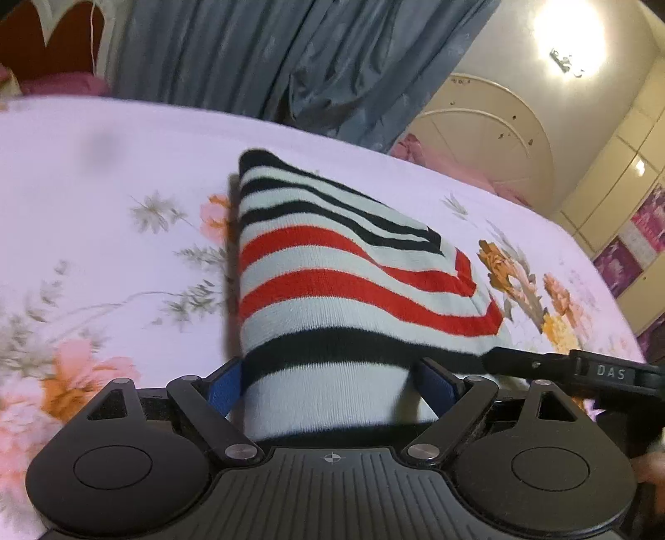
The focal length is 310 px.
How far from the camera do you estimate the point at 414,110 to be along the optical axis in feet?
3.963

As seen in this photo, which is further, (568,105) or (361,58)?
(568,105)

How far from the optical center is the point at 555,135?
1551 mm

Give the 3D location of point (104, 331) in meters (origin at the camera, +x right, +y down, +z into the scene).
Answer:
(-0.134, 0.025, 0.144)

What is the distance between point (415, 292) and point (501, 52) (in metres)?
1.788

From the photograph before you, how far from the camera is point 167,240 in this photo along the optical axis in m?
0.200

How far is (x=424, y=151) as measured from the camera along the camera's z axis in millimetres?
1510

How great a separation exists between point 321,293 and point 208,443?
96mm

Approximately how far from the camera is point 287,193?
21.1 cm

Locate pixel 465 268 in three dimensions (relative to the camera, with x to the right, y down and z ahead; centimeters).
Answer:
(12.7, -1.9, 27.9)

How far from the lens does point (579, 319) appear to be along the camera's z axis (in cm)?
40.8

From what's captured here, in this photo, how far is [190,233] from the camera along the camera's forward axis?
21.4 centimetres

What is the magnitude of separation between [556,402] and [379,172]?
1.272ft

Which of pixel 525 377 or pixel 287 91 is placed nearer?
pixel 525 377

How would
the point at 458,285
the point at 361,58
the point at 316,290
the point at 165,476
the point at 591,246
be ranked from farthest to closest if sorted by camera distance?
the point at 591,246 > the point at 361,58 > the point at 458,285 > the point at 316,290 > the point at 165,476

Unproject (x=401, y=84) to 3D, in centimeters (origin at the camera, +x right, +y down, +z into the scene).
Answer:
(30.7, -92.4, 115.9)

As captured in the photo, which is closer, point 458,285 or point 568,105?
point 458,285

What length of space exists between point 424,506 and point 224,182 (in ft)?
0.929

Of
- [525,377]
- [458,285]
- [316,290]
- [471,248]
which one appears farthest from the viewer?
[471,248]

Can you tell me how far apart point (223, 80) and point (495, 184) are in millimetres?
1722

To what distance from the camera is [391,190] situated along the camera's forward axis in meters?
0.384

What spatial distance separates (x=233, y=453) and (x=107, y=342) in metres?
0.135

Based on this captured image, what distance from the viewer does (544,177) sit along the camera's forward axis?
71.78 inches
